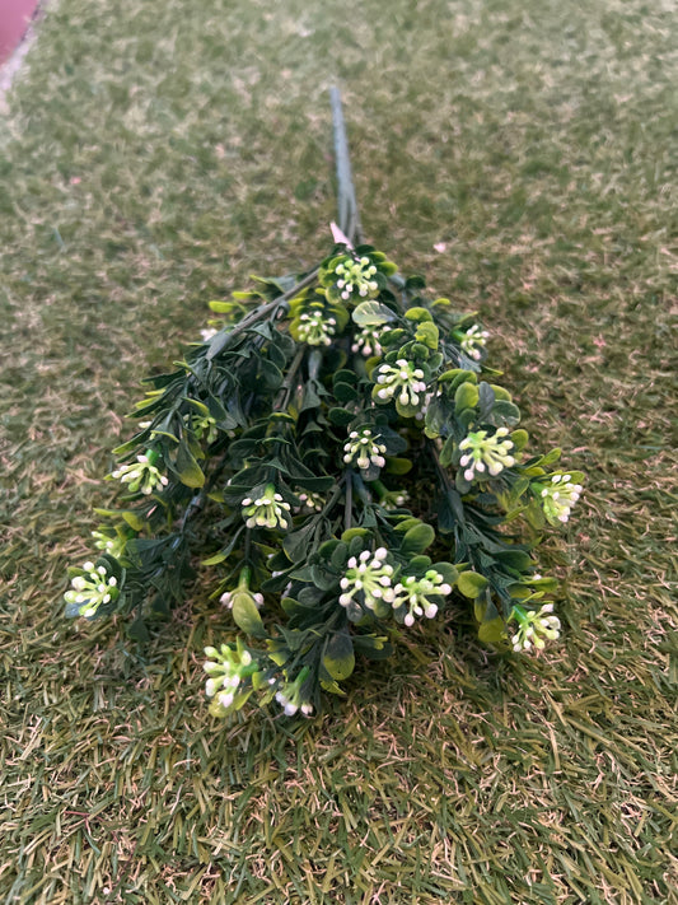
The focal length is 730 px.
Can the hand, opened 2 cm, get around the dark green stem at column 344, row 175? Answer: yes
Can the hand, opened 8 cm, get around the artificial plant bunch at column 330, row 485? Answer: no
Which one is less deep in the scene, the white tipped bud cluster at column 227, row 672 or the dark green stem at column 344, row 175? Tell me briefly. Answer: It's the white tipped bud cluster.
How far does the camera sit from the artificial plant bunch at column 330, row 485? I need it in cm. Round it. Tell me briefly. Answer: Its depth is about 28 cm.
How long is the white tipped bud cluster at column 227, row 672 in actual size? I need it in cm. Round it. Tell me briefly. Answer: Around 2 cm long.
